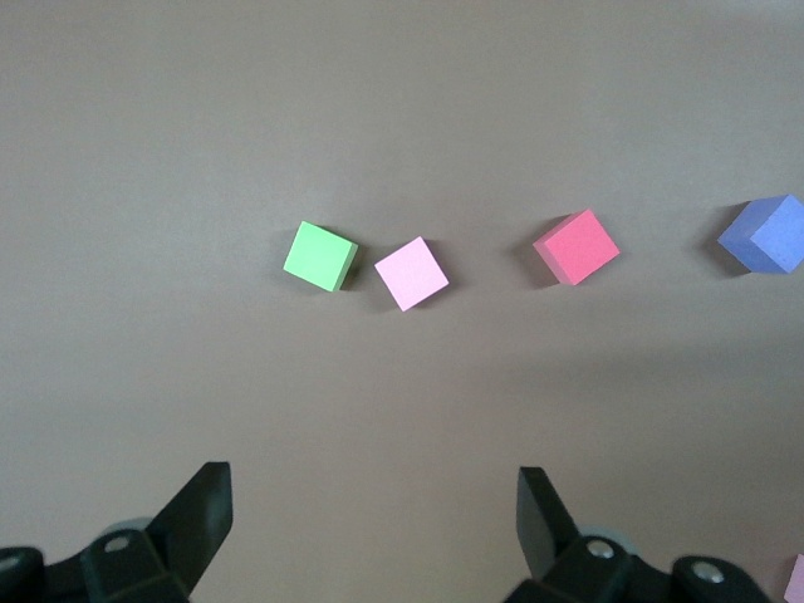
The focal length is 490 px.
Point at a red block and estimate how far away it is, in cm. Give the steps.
Pixel: (578, 249)
Endpoints: (559, 224), (593, 272)
Size in the image = √((593 - 559)² + (272 - 224)²) = 59 px
Actual size ≈ 6.4 cm
Distance from the camera = focal length × actual size / size in the image = 490 × 6.4 / 59 = 53.2 cm
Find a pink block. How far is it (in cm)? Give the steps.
Pixel: (412, 271)
Endpoints: (397, 250), (426, 298)
Size in the image = √((426 - 397)² + (298 - 250)²) = 56 px
Actual size ≈ 6.0 cm
Distance from the camera = focal length × actual size / size in the image = 490 × 6.0 / 56 = 52.5 cm
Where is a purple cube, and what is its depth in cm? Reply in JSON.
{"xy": [766, 234], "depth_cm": 51.7}
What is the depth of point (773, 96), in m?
0.561
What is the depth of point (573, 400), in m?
0.603
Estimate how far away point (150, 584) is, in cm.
8.5
